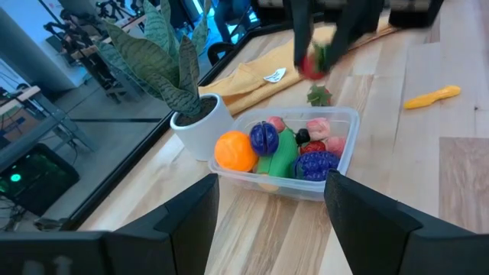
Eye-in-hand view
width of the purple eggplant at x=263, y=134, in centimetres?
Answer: 3.1 cm
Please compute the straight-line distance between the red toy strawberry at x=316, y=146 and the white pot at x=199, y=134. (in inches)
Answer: 7.0 in
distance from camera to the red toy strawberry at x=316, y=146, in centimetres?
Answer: 29.9 cm
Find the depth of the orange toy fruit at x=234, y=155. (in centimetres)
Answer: 29.6 cm
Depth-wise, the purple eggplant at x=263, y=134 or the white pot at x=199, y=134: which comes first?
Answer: The purple eggplant
